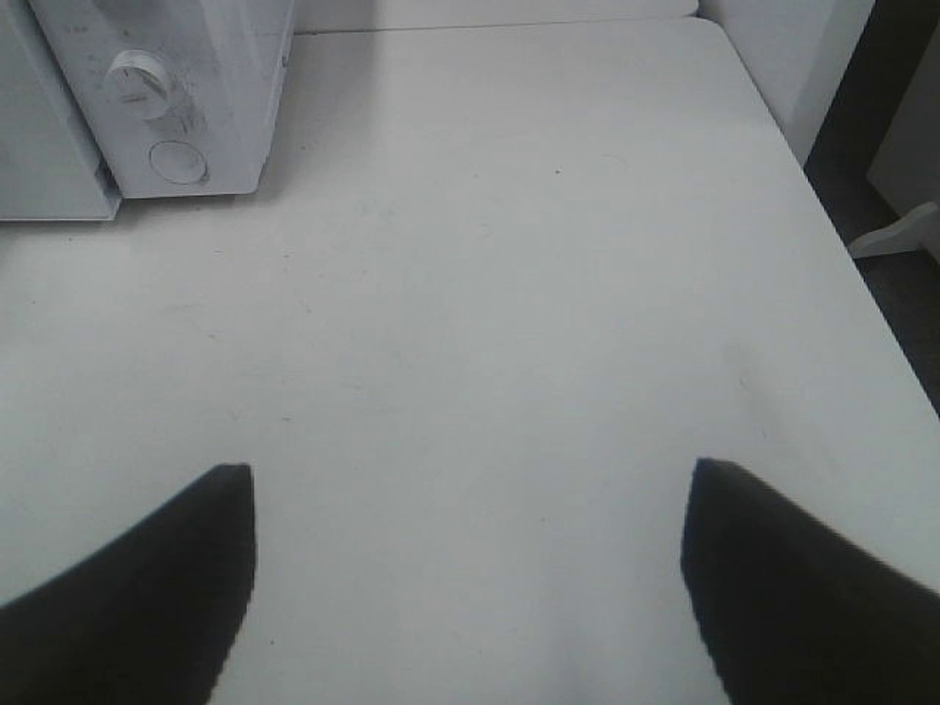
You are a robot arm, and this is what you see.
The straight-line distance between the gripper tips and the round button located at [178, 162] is 44 cm.
